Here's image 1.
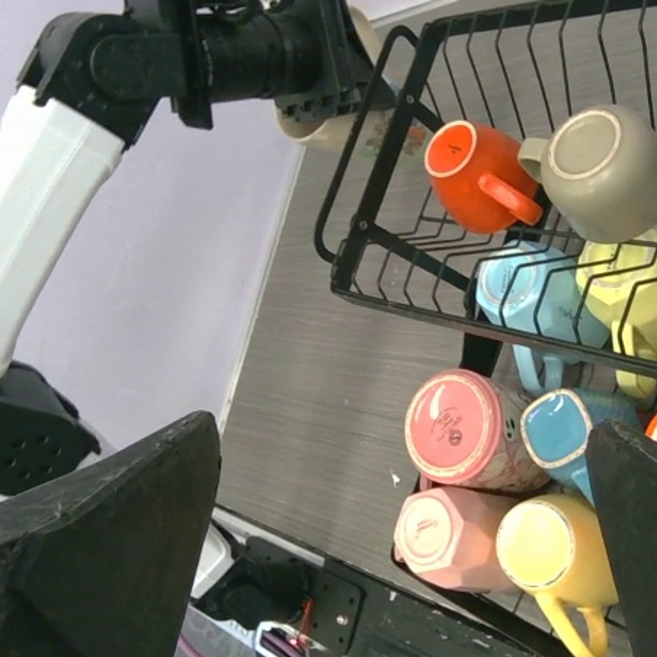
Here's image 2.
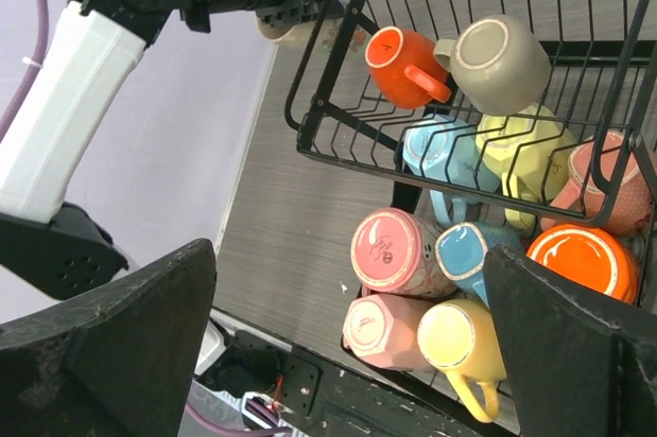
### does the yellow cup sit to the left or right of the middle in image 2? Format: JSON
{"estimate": "right"}

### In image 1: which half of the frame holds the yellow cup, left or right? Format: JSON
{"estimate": "right"}

